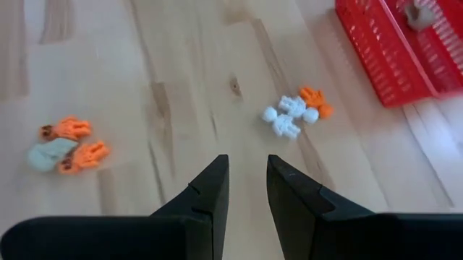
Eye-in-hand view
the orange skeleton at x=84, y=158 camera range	18 centimeters
